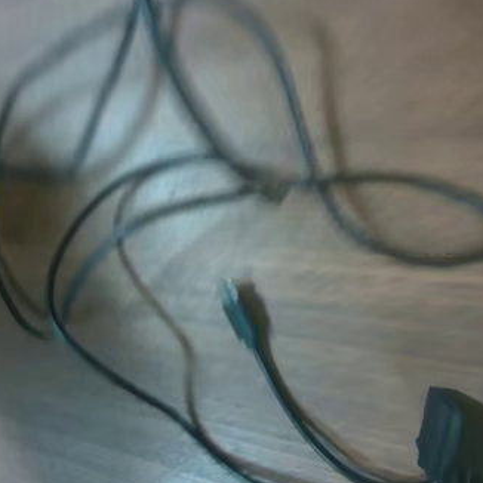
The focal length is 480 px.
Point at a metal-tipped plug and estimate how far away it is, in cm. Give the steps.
Location: (243, 304)
Endpoints: (228, 279), (261, 337)
Span in the image = √((261 − 228)² + (337 − 279)²) = 67 px
True span ≈ 2.5 cm
Depth = focal length × true span ÷ span in the image = 480 × 2.5 ÷ 67 = 17.9 cm
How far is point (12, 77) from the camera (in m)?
0.24
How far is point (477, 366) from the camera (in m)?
0.15
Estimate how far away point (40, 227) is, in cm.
23.7
